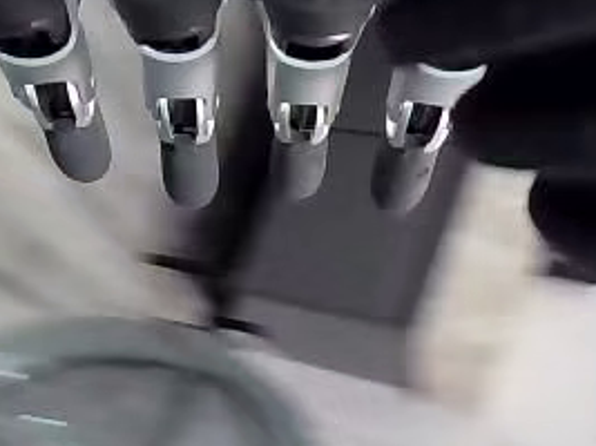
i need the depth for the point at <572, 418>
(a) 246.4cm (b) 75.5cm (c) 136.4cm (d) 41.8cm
c

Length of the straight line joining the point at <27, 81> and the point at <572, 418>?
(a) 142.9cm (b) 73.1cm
a

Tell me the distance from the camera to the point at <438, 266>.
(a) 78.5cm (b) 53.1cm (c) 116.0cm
c

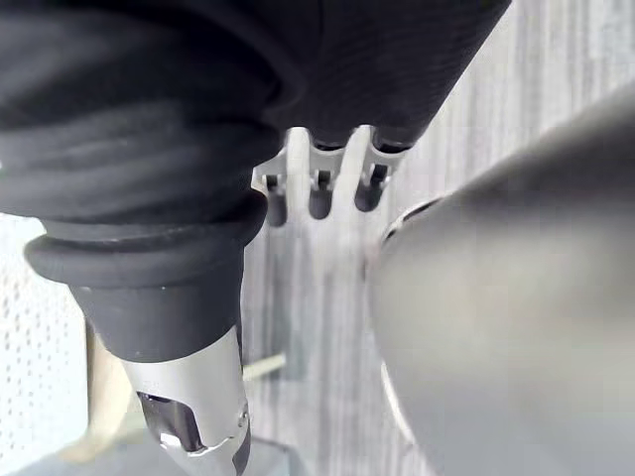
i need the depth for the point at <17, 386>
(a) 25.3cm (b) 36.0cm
a

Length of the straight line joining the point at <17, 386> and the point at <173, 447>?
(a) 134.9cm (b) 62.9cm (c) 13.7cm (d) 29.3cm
d

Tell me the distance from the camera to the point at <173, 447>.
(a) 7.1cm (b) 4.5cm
a

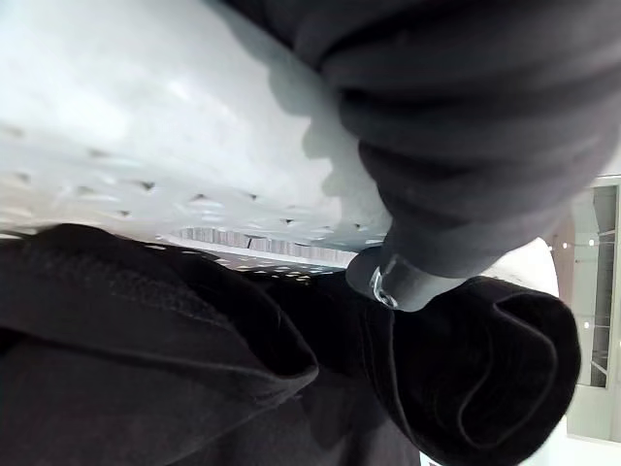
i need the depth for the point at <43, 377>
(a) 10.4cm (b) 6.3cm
b

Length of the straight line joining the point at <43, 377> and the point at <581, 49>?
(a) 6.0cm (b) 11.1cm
b

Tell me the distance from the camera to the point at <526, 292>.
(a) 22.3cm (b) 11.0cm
b

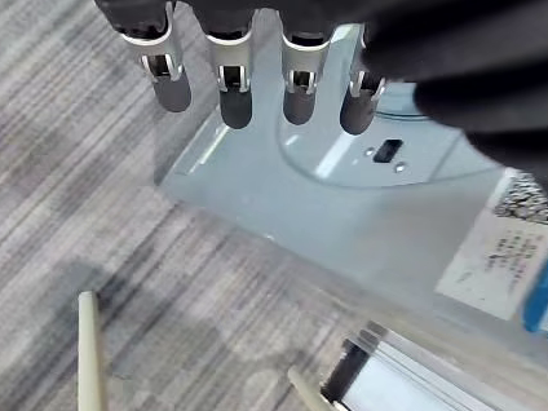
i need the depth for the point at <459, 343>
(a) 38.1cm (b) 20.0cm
b

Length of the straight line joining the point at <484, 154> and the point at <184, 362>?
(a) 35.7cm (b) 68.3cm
b

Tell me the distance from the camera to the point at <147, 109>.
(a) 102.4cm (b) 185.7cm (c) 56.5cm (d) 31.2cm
c

